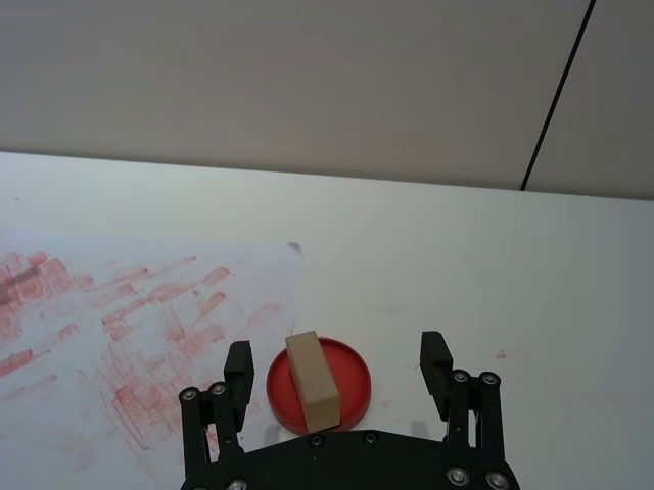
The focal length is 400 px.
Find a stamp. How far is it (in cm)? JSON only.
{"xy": [310, 382], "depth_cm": 20.5}
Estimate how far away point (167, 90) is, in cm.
40.6
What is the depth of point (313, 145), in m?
0.441
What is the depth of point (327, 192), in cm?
41.8
